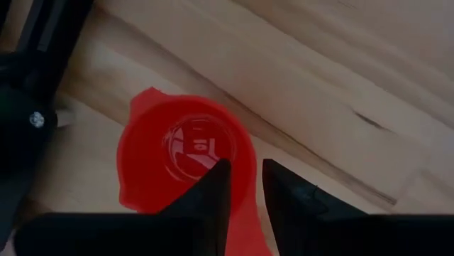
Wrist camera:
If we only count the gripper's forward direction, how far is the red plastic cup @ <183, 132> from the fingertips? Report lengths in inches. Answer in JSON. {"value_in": 1.8}
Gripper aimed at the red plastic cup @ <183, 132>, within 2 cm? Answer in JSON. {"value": false}
